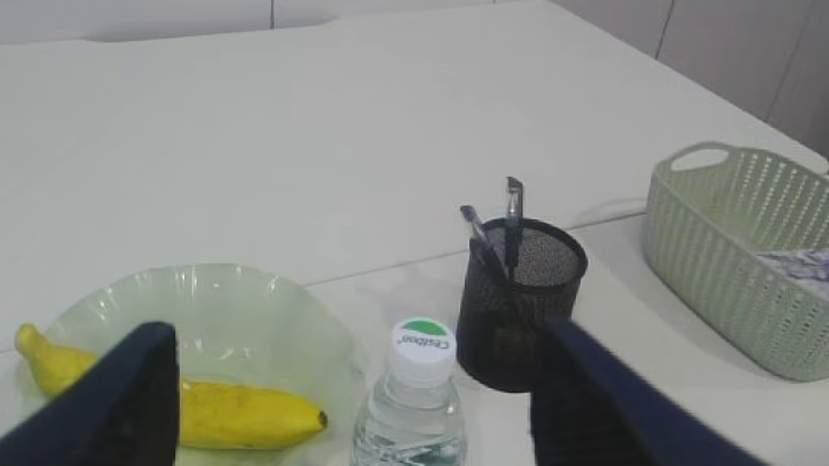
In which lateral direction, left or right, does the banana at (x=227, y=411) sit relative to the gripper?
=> Should be left.
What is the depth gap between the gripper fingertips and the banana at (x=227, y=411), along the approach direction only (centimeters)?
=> Estimated 29.5 cm.
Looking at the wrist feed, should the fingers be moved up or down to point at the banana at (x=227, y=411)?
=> Shift down.
